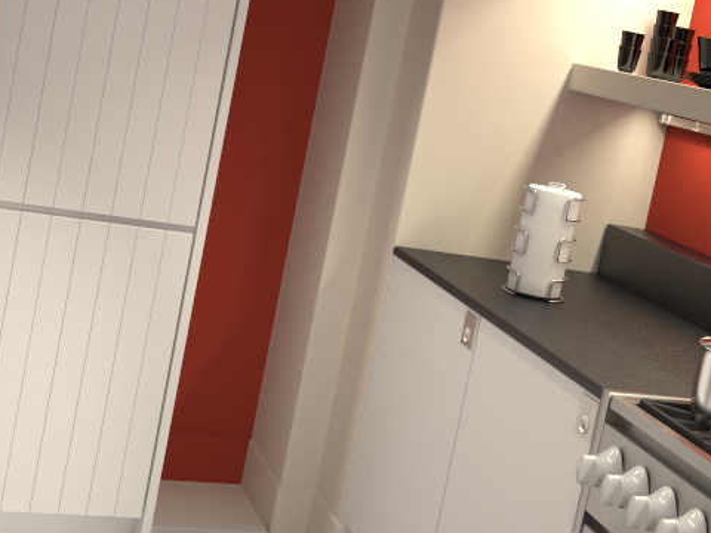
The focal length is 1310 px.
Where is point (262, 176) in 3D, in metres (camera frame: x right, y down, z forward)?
(-0.31, -0.30, 4.47)

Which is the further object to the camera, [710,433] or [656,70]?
[656,70]

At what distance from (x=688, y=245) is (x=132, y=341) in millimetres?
1646

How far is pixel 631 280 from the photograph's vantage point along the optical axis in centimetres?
392

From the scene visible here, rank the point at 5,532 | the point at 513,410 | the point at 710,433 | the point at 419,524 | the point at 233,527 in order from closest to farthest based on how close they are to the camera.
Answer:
the point at 710,433
the point at 513,410
the point at 419,524
the point at 5,532
the point at 233,527

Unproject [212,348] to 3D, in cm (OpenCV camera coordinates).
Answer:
(-48, 28, 457)

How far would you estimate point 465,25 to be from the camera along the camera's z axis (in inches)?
150

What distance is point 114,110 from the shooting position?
3.56 metres

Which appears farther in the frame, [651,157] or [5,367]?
[651,157]

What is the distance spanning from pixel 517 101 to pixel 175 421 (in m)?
1.64

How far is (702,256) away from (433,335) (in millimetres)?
836

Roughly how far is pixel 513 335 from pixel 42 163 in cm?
135

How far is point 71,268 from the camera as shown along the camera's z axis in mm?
3624

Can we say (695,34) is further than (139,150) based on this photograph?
Yes

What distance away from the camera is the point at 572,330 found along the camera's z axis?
10.4 feet

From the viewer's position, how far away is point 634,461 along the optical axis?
250 cm

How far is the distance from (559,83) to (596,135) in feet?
0.69

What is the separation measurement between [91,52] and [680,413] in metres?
1.84

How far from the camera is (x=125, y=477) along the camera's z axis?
12.5ft

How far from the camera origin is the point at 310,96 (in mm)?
4456

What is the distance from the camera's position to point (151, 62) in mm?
3554

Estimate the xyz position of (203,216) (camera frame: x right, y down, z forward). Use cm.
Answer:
(-42, -14, 370)

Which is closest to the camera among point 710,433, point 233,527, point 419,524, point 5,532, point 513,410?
point 710,433
